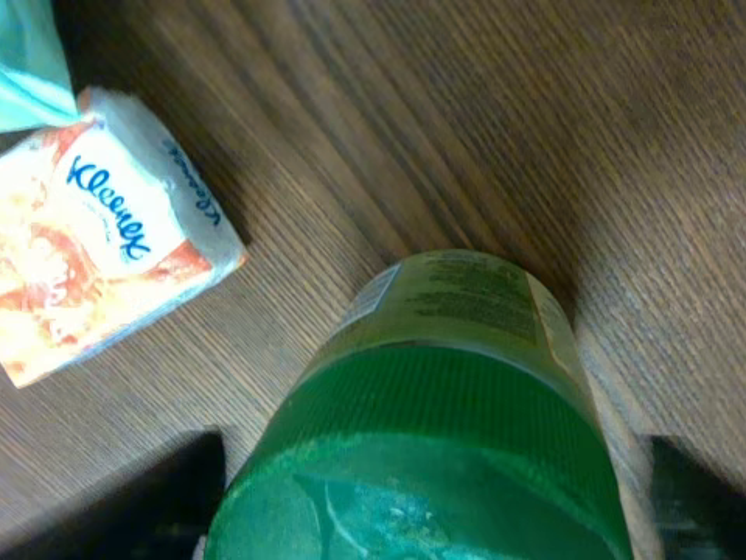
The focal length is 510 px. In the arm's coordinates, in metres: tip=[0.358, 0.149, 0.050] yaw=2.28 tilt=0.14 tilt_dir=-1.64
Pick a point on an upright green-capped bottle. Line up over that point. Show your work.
Upright green-capped bottle: at (429, 388)
Spot straight below the gripper: (444, 329)
Offset right in the image ≈ 0.002 m
Offset up in the image ≈ 0.025 m (measured in the arm's xy plane; from this camera angle, the point appears below the landing spot)
Image right, in the arm's axes = (cos(yaw), sin(yaw)) = (cos(2.28), sin(2.28)) = (-0.651, 0.759)
Image up, in the arm's axes = (-sin(yaw), cos(yaw)) = (-0.759, -0.651)
Move = offset right × image right + offset up × image up = 0.002 × (-0.651, 0.759) + 0.025 × (-0.759, -0.651) = (-0.020, -0.015) m
New position = tip + move = (0.358, 0.149) + (-0.020, -0.015) = (0.338, 0.134) m
Distance to move = √((-0.020)² + (-0.015)²) = 0.025 m
Already lined up (within 0.02 m)? 0.025 ≥ 0.02, so no
